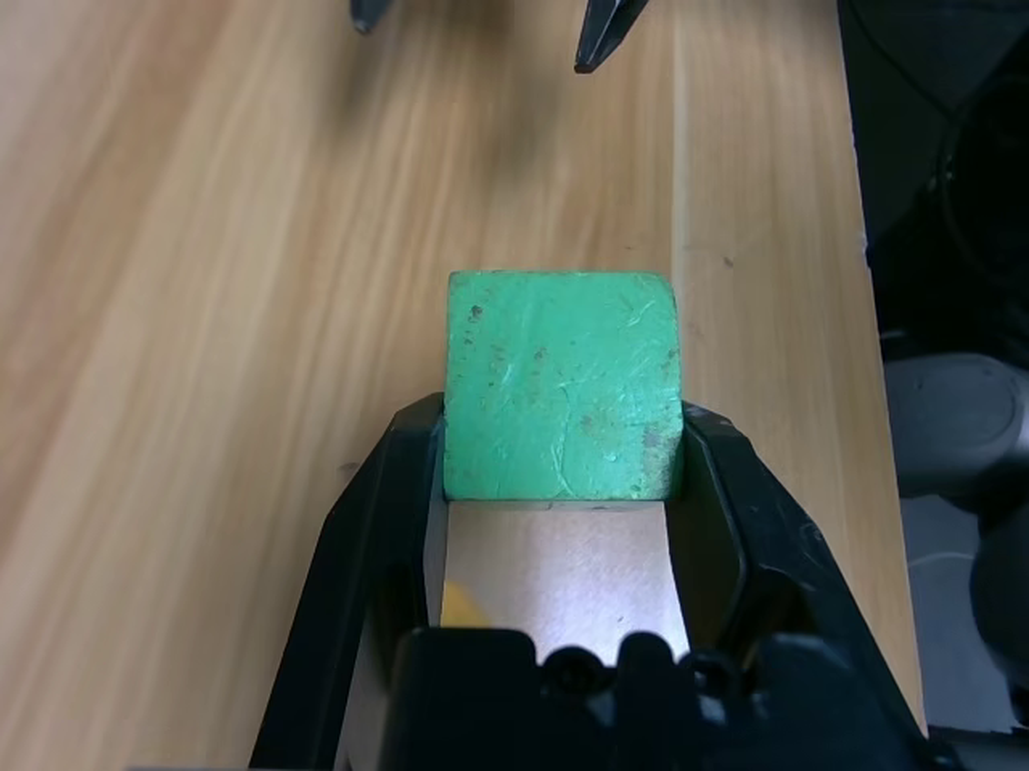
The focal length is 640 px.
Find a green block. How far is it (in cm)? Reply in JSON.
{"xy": [563, 408], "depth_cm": 10.6}
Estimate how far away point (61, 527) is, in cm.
21.1
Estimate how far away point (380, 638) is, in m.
0.075
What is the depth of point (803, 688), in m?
0.061
